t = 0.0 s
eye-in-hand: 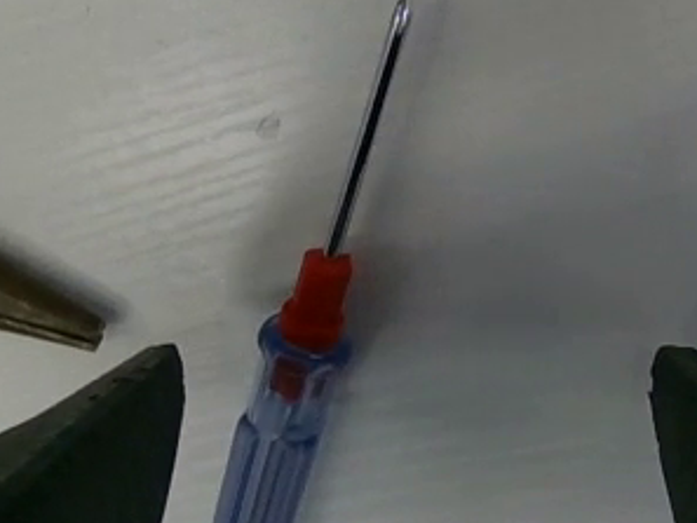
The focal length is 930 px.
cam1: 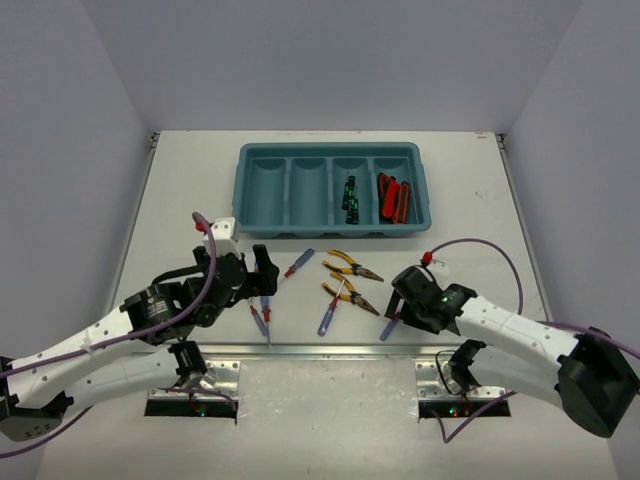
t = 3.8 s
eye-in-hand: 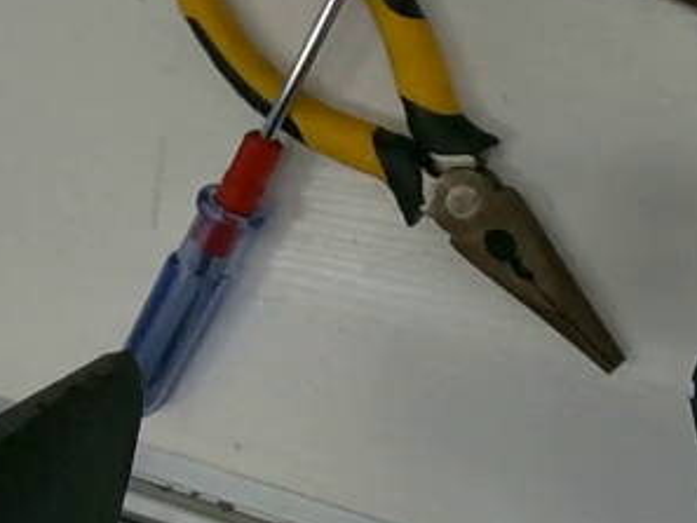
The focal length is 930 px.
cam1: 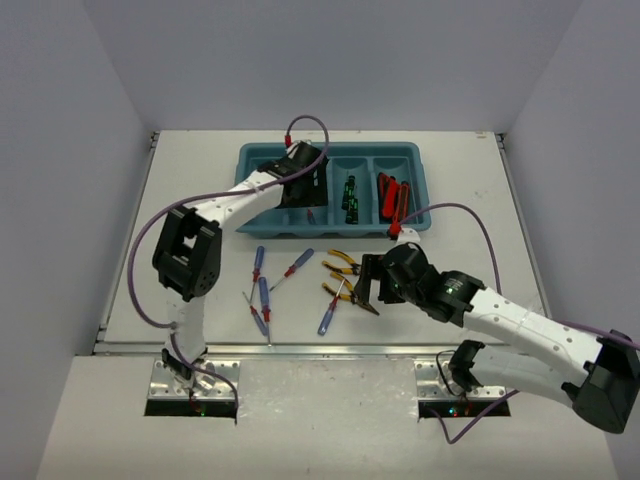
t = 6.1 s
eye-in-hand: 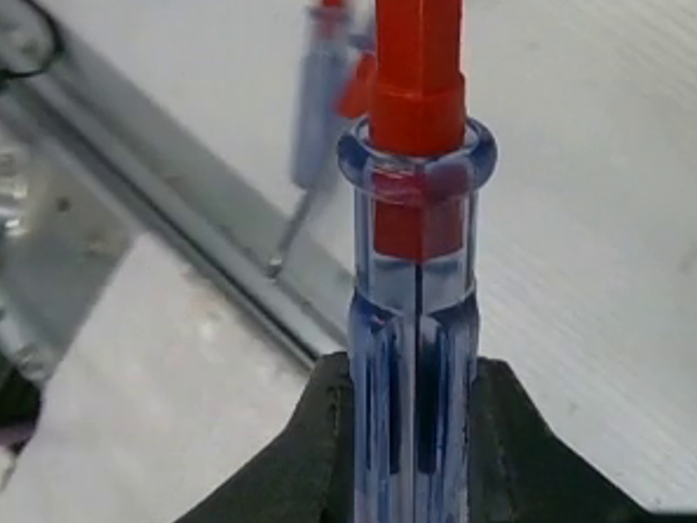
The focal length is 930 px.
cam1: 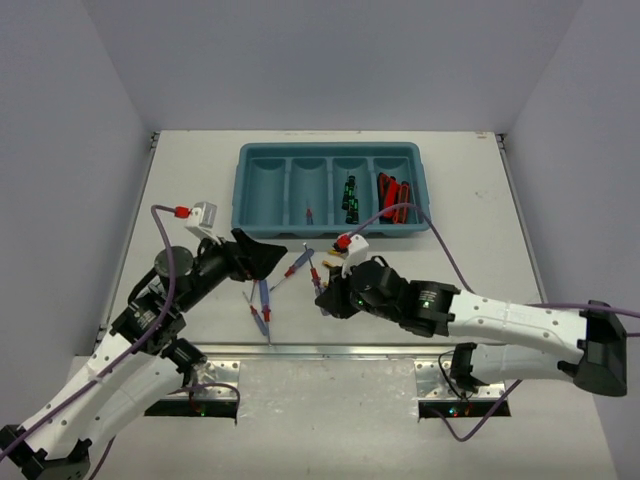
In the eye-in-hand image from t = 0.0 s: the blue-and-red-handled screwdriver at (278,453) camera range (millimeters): 165
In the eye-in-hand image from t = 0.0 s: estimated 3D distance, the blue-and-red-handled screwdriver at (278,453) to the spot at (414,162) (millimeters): 58
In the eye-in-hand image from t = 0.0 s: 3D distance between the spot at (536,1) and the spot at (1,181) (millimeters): 97
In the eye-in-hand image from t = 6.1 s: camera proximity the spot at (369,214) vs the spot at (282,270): spot at (369,214)
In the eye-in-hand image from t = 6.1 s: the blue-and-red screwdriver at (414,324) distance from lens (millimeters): 124
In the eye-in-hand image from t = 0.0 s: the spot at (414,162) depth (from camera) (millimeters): 147
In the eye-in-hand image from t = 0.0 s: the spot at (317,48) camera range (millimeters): 142
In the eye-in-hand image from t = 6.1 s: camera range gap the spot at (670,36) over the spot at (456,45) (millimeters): 183
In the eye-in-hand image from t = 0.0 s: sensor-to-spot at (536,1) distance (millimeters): 132
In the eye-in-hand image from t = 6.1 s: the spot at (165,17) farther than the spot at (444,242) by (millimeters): 278
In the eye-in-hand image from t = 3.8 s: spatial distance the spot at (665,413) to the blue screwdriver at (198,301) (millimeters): 136
